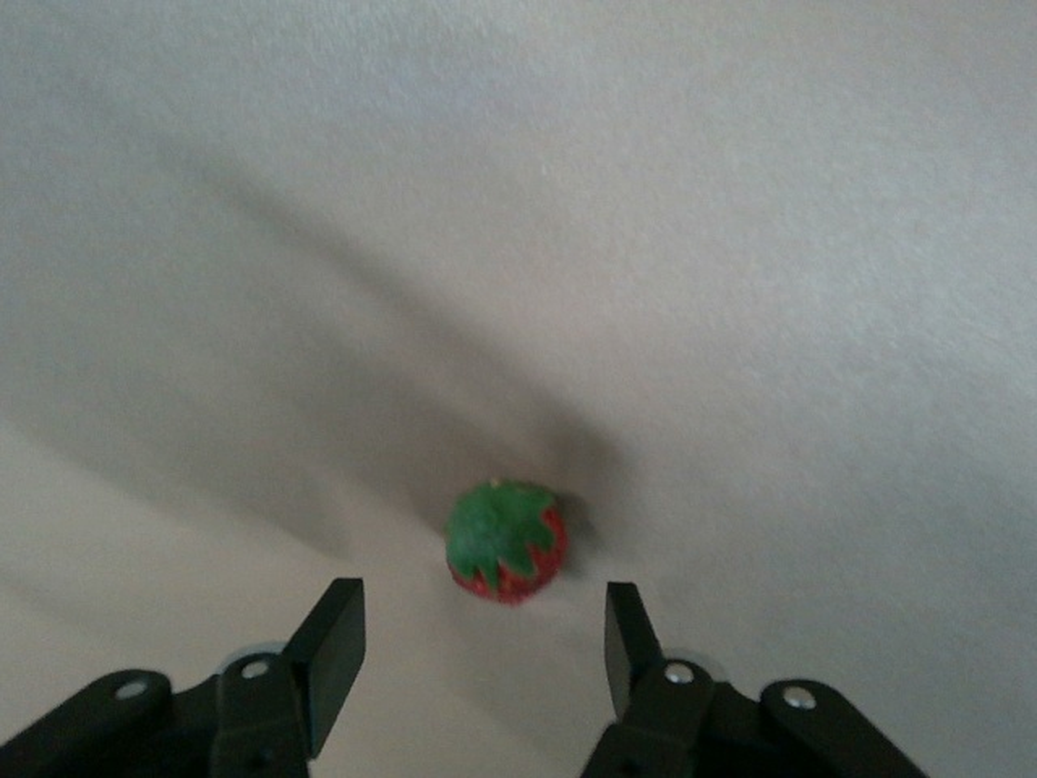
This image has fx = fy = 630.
teleop here, will the small red strawberry fit between the pads at 60 millimeters open?
(a) Yes (b) No
(a) Yes

Checking: how far is the small red strawberry from my camera right now?
(a) 718 millimeters (b) 160 millimeters (c) 75 millimeters (d) 339 millimeters
(b) 160 millimeters

